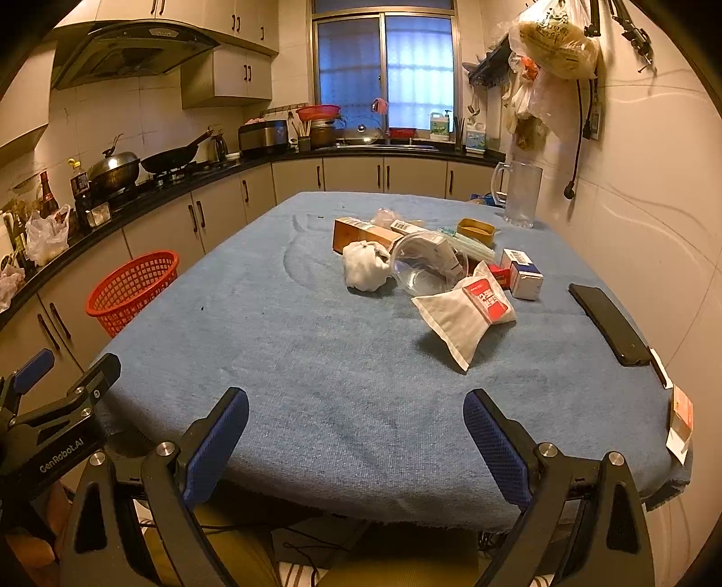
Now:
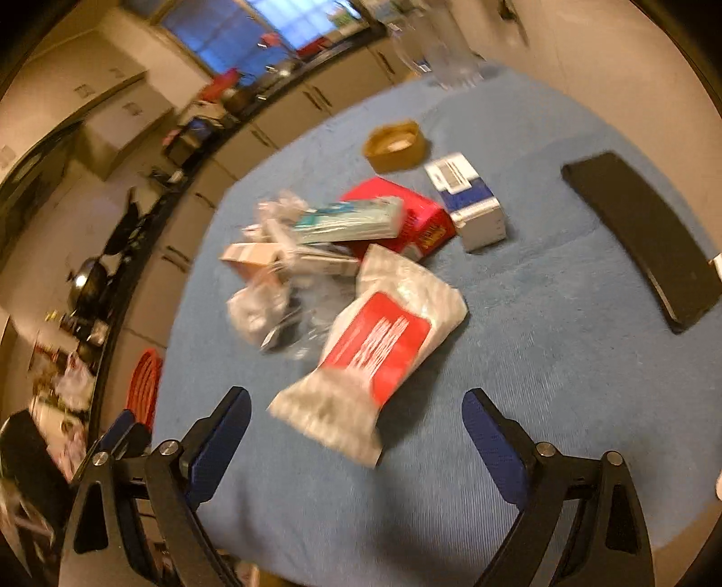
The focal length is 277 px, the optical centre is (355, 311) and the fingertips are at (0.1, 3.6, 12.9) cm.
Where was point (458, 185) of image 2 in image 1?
[522, 262]
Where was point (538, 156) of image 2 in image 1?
[558, 277]
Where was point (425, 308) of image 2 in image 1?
[504, 301]
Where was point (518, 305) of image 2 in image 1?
[541, 327]
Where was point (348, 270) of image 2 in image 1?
[451, 270]
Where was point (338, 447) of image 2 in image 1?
[448, 346]
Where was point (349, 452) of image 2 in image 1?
[452, 354]
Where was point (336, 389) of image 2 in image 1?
[471, 303]
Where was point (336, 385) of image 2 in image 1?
[471, 301]
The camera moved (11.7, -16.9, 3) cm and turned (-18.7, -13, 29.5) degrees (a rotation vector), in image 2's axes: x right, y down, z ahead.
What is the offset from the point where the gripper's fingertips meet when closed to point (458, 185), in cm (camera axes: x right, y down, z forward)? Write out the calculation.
Same point in image 1: (522, 262)
Lens distortion: too large to triangulate
Depth by eye: about 18.0 cm
Right of the camera: about 7.6 cm
Down from the camera: about -9.3 cm
Offset = (right, down, depth) - fingertips = (7.6, -9.3, 18.0) - (0.1, 3.6, 12.9) = (7.5, -12.9, 5.1) cm
Between the fingers? no
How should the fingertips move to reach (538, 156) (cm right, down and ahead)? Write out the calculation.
Same point in image 1: (558, 277)
Lens distortion: too large to triangulate
Depth by eye: about 19.2 cm
Right of the camera: about 17.6 cm
Down from the camera: about -15.0 cm
Offset = (right, down, depth) - fingertips = (17.6, -15.0, 19.2) - (0.1, 3.6, 12.9) = (17.5, -18.6, 6.3) cm
Between the fingers? no
